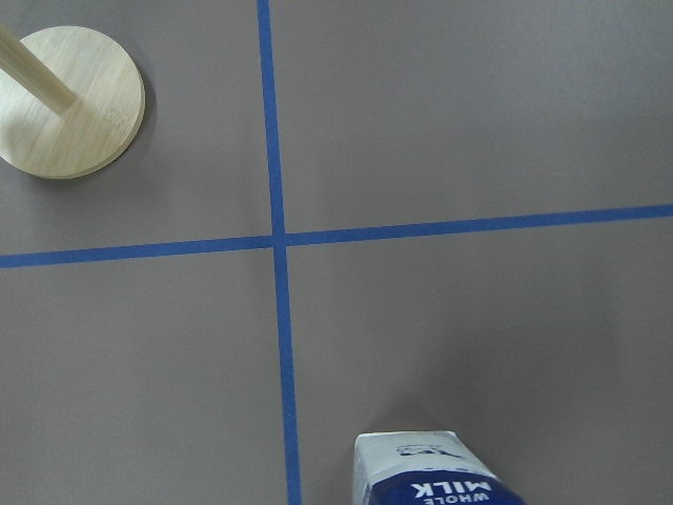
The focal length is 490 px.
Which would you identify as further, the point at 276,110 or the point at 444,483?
the point at 276,110

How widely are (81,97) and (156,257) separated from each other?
14.1 centimetres

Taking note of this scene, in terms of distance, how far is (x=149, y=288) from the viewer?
14.88 inches

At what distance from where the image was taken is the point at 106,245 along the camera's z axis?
1.254 ft

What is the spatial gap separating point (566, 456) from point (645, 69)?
324 mm

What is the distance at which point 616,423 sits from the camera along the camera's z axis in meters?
0.371

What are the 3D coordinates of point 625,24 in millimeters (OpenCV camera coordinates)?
(248, -198, 418)

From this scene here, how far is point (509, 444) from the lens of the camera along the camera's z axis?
14.45 inches

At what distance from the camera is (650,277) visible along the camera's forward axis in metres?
0.387

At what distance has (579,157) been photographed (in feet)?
1.313

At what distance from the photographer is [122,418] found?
0.364 metres

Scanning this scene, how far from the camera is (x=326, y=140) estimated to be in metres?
0.398

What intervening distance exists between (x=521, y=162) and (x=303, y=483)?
0.302m

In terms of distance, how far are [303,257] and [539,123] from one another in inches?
8.82

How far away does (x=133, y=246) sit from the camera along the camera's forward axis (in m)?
0.382

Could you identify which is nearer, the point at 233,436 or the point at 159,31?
the point at 233,436

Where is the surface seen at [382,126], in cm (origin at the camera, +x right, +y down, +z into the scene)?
(3.7, -10.5, 40.1)

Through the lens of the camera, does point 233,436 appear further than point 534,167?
No

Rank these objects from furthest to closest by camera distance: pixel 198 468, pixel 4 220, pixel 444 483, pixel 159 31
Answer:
pixel 159 31 → pixel 4 220 → pixel 198 468 → pixel 444 483

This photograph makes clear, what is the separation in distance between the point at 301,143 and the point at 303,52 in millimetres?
80

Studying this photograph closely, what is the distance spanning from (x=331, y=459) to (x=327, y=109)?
273 mm

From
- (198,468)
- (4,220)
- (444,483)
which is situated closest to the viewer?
(444,483)

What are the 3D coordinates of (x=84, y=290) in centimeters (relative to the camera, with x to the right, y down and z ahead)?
(-19.4, 2.7, 37.7)
